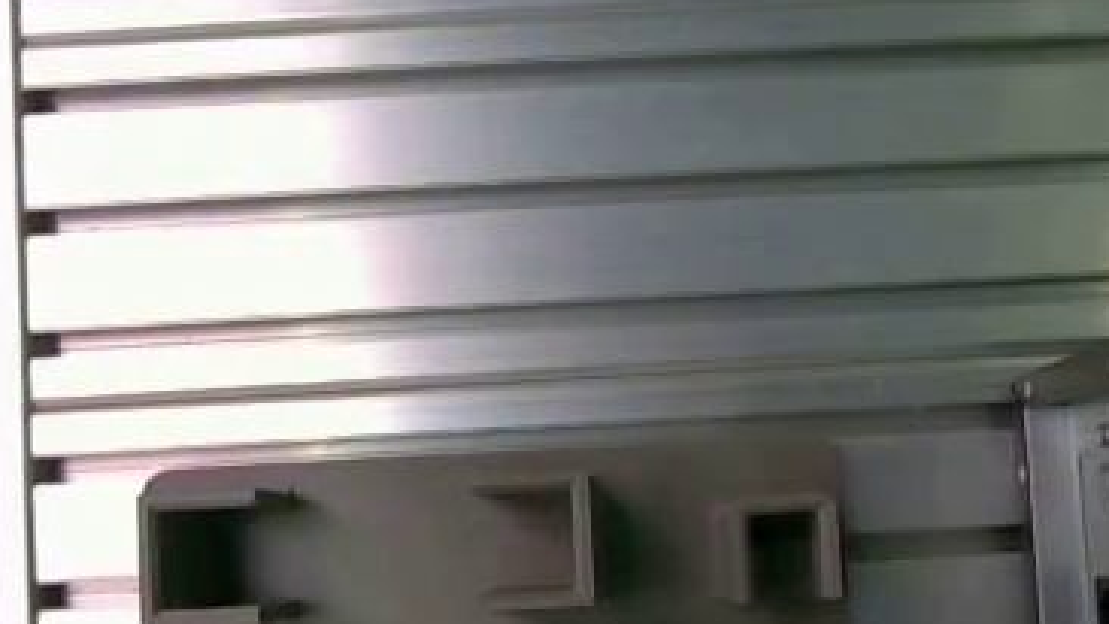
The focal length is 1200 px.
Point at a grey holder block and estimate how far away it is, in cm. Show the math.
Location: (780, 543)
Endpoints: (714, 554), (841, 546)
Apparent size = √((841 - 714)² + (554 - 546)²) = 127 px
Actual size ≈ 3.6 cm
Depth = focal length × actual size / apparent size = 1200 × 3.6 / 127 = 34.0 cm
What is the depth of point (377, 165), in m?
0.387
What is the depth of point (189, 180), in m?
0.386
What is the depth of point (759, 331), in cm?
38.7
